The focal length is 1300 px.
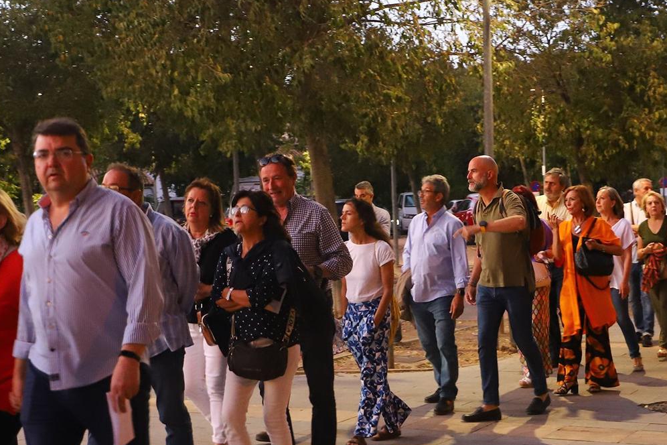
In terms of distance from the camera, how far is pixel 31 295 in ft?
16.1

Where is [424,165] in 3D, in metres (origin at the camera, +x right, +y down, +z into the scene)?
(4.67, -2.89, 66.03)

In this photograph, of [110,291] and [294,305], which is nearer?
[110,291]

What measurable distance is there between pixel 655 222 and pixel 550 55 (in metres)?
15.1

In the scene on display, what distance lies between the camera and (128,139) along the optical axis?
48124 mm

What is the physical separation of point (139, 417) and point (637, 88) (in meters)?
30.3

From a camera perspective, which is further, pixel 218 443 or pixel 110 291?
pixel 218 443

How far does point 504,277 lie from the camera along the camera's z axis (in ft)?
30.3

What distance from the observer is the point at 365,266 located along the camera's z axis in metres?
8.43

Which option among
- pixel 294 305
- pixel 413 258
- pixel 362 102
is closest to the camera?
pixel 294 305

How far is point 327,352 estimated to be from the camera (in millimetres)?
7426

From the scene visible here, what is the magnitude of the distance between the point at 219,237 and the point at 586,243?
4.00 metres

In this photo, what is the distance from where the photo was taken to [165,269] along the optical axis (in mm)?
6500

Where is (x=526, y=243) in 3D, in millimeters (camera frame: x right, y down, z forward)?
(1404, 153, 9358)

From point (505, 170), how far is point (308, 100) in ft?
151

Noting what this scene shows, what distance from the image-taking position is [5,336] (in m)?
5.29

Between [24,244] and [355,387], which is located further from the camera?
[355,387]

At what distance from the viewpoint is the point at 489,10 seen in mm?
20486

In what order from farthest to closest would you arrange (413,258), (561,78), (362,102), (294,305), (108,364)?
1. (561,78)
2. (362,102)
3. (413,258)
4. (294,305)
5. (108,364)

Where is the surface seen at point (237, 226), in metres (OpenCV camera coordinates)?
(-0.50, 0.02, 6.77)

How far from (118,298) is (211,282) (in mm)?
2333

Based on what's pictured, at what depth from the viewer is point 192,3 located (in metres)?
19.5

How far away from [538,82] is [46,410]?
24.3 meters
